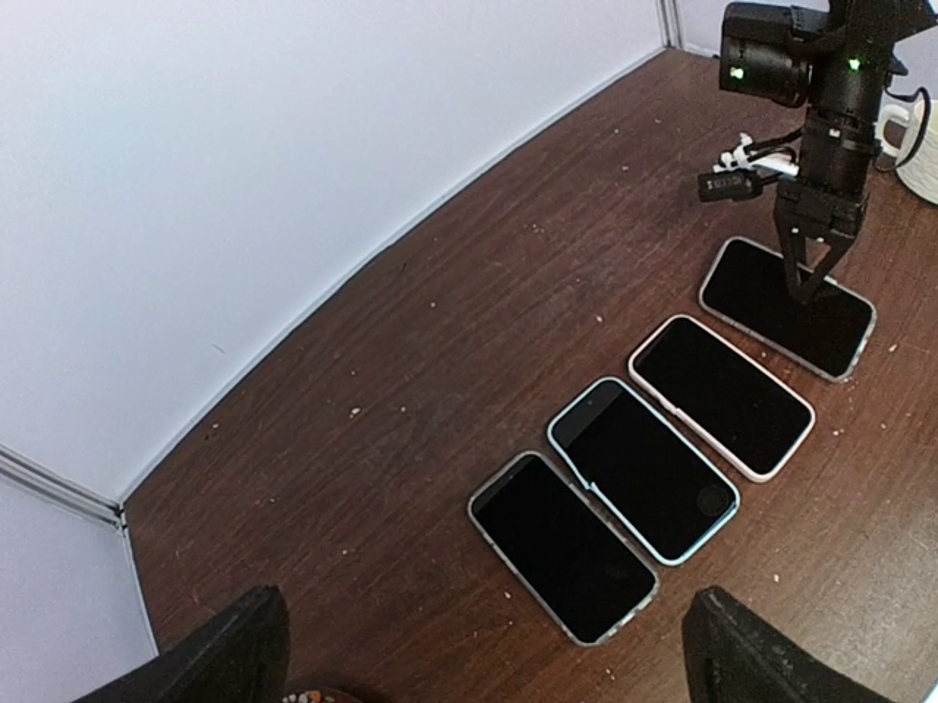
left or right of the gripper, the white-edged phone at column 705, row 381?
Right.

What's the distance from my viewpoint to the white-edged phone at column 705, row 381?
Roughly 0.362 m.

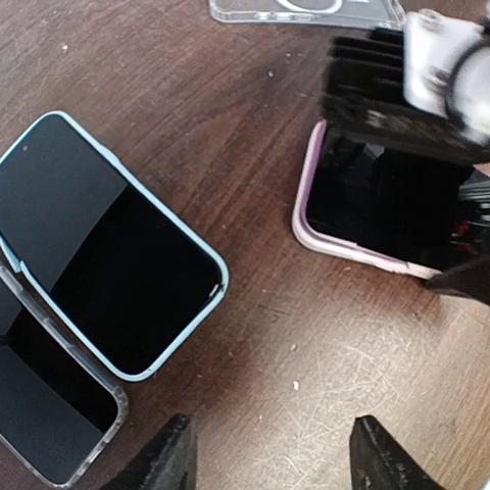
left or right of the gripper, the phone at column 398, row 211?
Right.

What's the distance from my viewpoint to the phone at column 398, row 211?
Roughly 0.172 m.

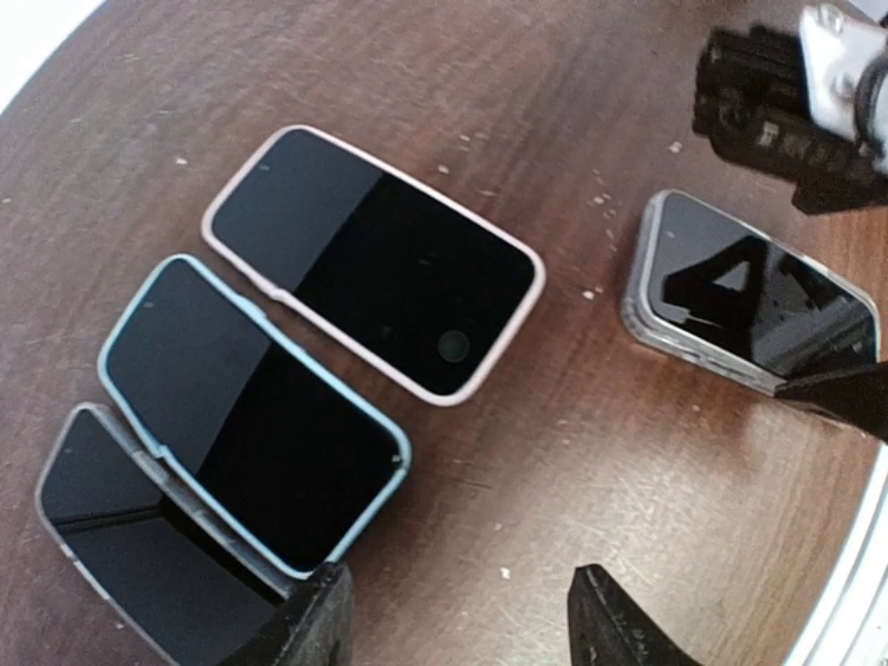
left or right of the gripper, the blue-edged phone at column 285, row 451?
Left.

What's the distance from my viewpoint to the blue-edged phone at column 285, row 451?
Roughly 0.173 m.

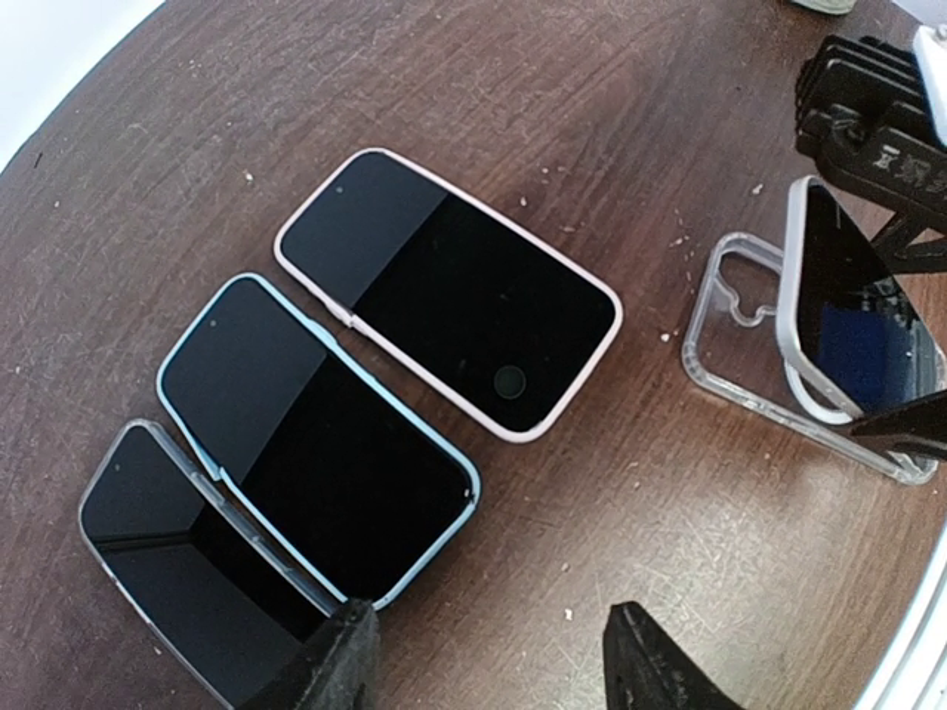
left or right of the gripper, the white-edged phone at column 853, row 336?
Right.

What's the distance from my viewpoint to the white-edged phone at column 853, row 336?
Roughly 0.142 m.

